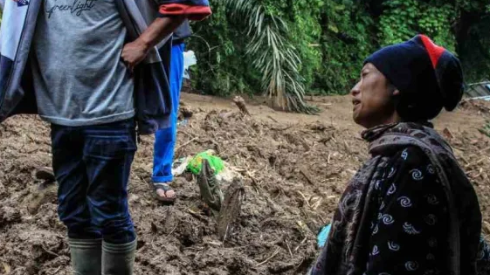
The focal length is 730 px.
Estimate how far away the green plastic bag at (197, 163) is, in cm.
538.3
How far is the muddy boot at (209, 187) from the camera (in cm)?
489.8
